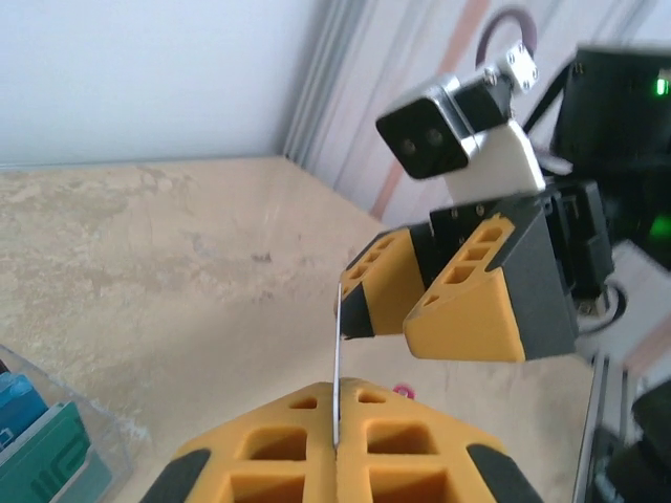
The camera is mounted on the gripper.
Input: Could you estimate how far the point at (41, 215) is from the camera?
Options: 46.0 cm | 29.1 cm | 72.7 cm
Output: 46.0 cm
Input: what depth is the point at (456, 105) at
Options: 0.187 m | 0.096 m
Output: 0.187 m
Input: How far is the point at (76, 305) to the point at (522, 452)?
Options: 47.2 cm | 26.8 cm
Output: 47.2 cm
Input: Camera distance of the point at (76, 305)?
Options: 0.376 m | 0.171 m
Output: 0.376 m
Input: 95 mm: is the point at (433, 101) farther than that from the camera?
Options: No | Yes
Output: Yes
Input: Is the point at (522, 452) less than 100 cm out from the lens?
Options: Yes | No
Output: Yes
